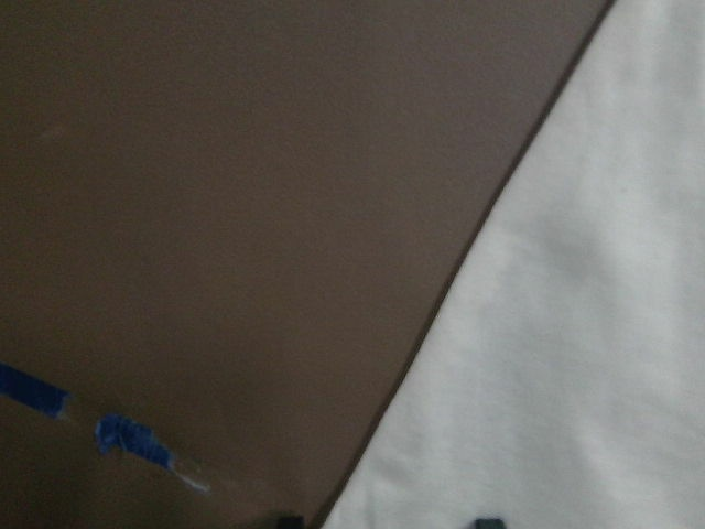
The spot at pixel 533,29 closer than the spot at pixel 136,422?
Yes
